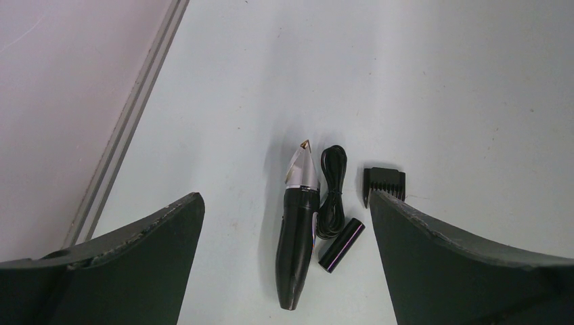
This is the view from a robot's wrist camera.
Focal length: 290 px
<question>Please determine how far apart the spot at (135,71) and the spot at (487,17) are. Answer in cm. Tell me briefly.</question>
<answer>Approximately 56.1 centimeters.</answer>
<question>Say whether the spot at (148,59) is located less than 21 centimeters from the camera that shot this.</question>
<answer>No</answer>
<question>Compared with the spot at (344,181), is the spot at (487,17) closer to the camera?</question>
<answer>No</answer>
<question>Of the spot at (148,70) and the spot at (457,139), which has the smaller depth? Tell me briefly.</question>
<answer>The spot at (457,139) is closest.</answer>
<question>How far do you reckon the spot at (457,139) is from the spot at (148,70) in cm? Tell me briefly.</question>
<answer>The distance is about 47.1 centimeters.</answer>
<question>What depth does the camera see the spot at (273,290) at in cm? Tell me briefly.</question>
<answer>It's about 31.8 centimeters away.</answer>
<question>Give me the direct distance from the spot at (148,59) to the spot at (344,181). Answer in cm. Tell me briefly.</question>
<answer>About 38.0 centimeters.</answer>
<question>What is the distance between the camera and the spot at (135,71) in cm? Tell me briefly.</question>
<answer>It's 47.7 centimeters away.</answer>
